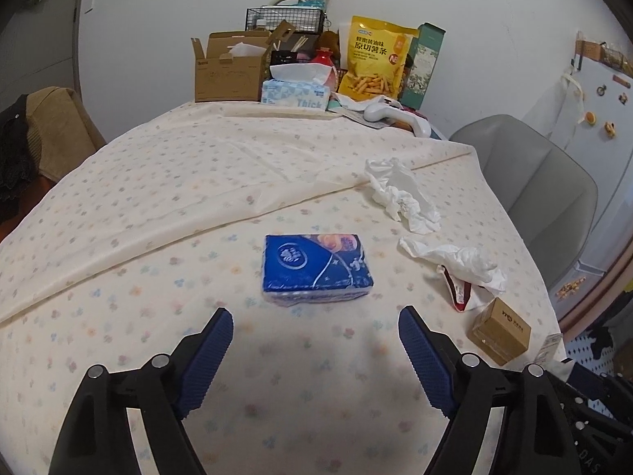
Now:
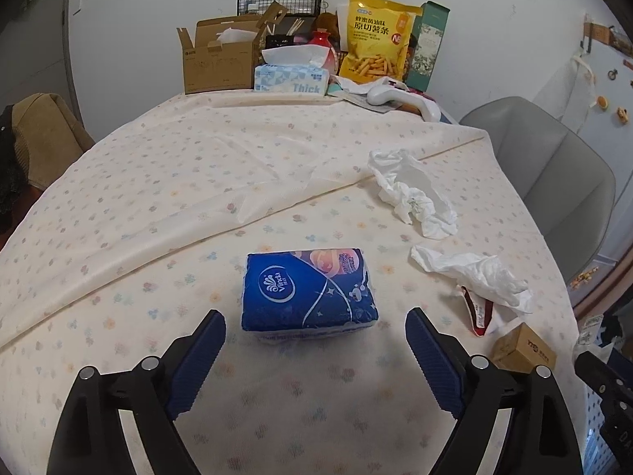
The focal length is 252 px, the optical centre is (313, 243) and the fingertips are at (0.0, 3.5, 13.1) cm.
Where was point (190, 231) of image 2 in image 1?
[214, 215]
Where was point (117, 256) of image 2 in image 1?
[146, 232]
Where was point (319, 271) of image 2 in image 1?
[325, 248]
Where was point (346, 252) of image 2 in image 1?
[346, 236]
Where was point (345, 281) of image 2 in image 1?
[346, 255]
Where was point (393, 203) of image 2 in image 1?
[384, 203]
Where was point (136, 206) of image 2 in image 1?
[159, 195]
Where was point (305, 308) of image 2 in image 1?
[315, 274]
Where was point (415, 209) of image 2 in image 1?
[403, 209]
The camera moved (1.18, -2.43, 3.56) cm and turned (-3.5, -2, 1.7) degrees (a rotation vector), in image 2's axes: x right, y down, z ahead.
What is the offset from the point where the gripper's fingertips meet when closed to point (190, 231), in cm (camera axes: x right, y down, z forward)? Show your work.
Match in image 1: (214, 215)
Lens distortion: too large to triangulate
Depth ≈ 16.9 cm
Right of the camera ≈ -9.1 cm
Down from the camera ≈ -0.9 cm
From the fingertips = (right, down, depth) − fingertips = (-9.1, -0.9, 16.9) − (0.0, 3.5, 13.1) = (-9.1, -4.4, 3.8) cm
Between the fingers? no
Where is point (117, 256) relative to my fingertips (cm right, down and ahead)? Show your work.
Match in image 1: (146, 232)
Lens distortion: too large to triangulate
Depth ≈ 14.1 cm
Right of the camera ≈ -14.2 cm
Down from the camera ≈ 0.9 cm
From the fingertips = (right, down, depth) − fingertips = (-14.2, 0.9, 14.1) − (0.0, 3.5, 13.1) = (-14.2, -2.6, 1.0) cm
Between the fingers? no
